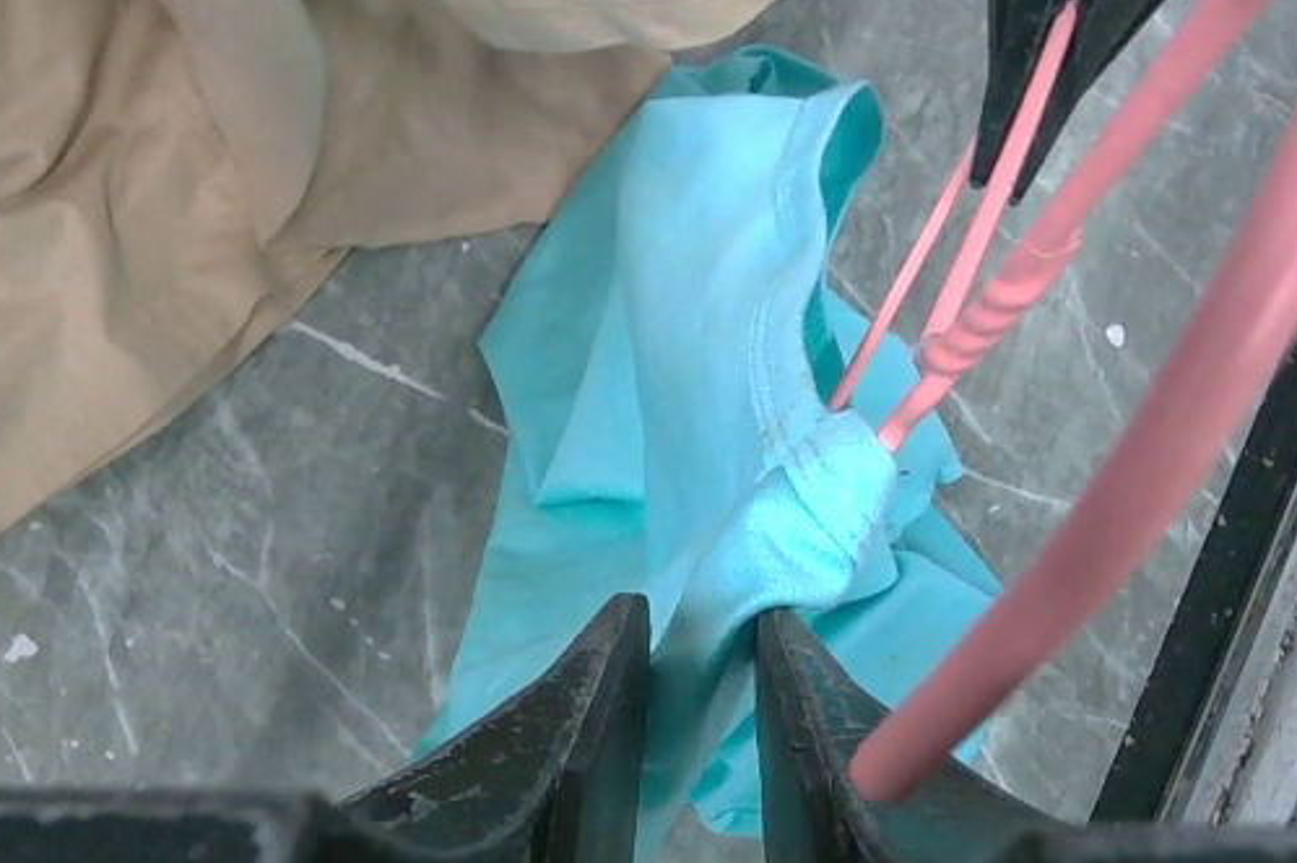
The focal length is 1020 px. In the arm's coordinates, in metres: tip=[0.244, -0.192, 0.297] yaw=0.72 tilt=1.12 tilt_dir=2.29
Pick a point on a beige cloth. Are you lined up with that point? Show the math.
Beige cloth: pixel (172, 84)
Where the gripper would land if lowered vertically: (718, 623)
Offset right in the image ≈ -0.240 m
Offset up in the image ≈ 0.263 m
Image right, in the arm's axes = (cos(yaw), sin(yaw)) = (cos(0.72), sin(0.72)) = (0.752, 0.659)
Image up, in the arm's axes = (-sin(yaw), cos(yaw)) = (-0.659, 0.752)
Move = offset right × image right + offset up × image up = -0.240 × (0.752, 0.659) + 0.263 × (-0.659, 0.752) = (-0.354, 0.040) m
New position = tip + move = (0.244, -0.192) + (-0.354, 0.040) = (-0.110, -0.152) m
Distance to move = √((-0.354)² + 0.040²) = 0.356 m
Lined up (within 0.02 m)? 0.356 ≥ 0.02, so no
